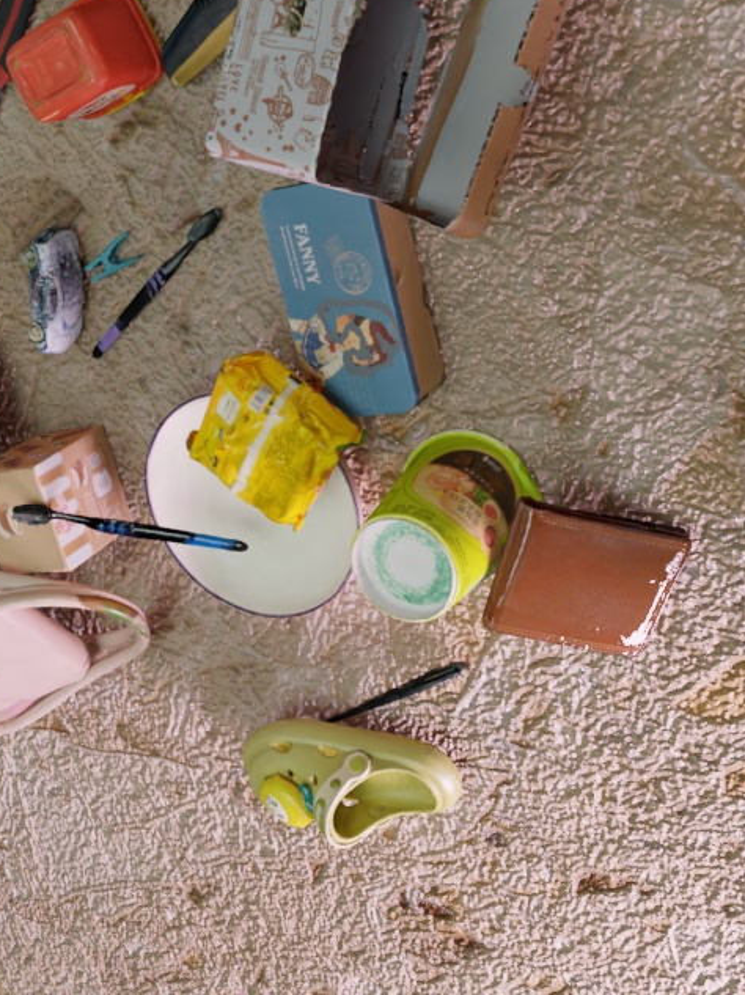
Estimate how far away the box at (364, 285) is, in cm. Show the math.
Edge pixels: (320, 186), (378, 416)
Real size parallel to the image plane ~ 16.4 cm
Size in pixels = sqrt((378 - 320)**2 + (416 - 186)**2) = 237 px
Focal length ~ 1440 px
Depth = focal length * real size / size in pixels = 1440 * 16.4 / 237 = 99.6 cm
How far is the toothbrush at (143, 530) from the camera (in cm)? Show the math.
Edge pixels: (10, 512), (245, 542)
Real size parallel to the image plane ~ 18.4 cm
Size in pixels = sqrt((245 - 10)**2 + (542 - 512)**2) = 237 px
Depth = focal length * real size / size in pixels = 1440 * 18.4 / 237 = 111.8 cm
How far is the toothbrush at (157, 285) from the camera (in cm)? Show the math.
Edge pixels: (220, 208), (91, 353)
Real size parallel to the image plane ~ 15.0 cm
Size in pixels = sqrt((220 - 91)**2 + (353 - 208)**2) = 194 px
Depth = focal length * real size / size in pixels = 1440 * 15.0 / 194 = 111.3 cm
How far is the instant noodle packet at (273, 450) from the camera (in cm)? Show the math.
Edge pixels: (210, 394), (330, 476)
Real size parallel to the image plane ~ 10.4 cm
Size in pixels = sqrt((330 - 210)**2 + (476 - 394)**2) = 145 px
Depth = focal length * real size / size in pixels = 1440 * 10.4 / 145 = 103.3 cm
